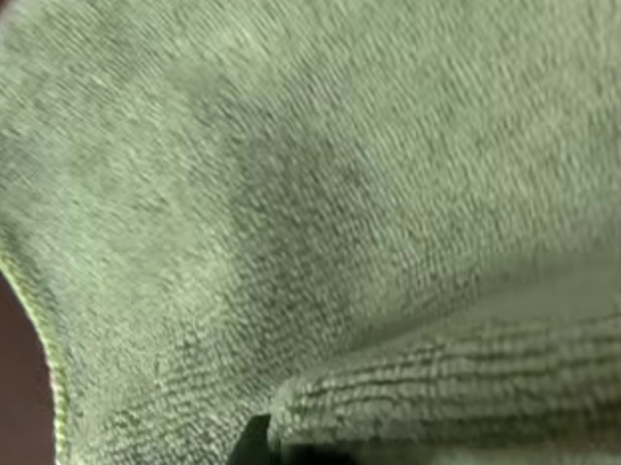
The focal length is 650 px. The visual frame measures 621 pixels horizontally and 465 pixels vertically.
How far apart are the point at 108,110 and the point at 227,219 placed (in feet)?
0.135

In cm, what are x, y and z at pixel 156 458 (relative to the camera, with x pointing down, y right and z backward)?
(4.6, -3.2, -13.2)

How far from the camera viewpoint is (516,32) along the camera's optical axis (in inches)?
3.94

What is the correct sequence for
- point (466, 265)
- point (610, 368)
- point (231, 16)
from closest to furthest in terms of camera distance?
point (610, 368) < point (466, 265) < point (231, 16)

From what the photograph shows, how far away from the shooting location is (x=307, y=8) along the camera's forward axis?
0.118 metres

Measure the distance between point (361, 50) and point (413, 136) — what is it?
0.018 meters

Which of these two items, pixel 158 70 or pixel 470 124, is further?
pixel 158 70

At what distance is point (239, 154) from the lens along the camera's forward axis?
4.94 inches

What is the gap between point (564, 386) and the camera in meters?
0.086

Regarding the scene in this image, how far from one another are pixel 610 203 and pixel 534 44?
26 millimetres

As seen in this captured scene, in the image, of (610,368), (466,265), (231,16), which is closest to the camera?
(610,368)

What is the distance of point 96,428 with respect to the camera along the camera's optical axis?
14.0cm

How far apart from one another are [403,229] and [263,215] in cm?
2.7

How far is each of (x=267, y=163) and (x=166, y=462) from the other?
0.064m

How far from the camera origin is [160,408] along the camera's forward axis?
0.435 ft

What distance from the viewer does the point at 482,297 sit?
10.4 cm

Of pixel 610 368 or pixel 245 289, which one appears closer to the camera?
pixel 610 368

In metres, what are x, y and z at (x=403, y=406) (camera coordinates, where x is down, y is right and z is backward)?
(0.025, 0.013, -0.093)

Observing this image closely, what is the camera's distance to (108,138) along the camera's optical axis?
14.2 cm

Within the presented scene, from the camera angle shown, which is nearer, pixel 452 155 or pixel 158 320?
pixel 452 155

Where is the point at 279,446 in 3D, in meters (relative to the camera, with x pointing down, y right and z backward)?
(0.027, -0.004, -0.081)

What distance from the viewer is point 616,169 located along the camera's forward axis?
0.311 feet
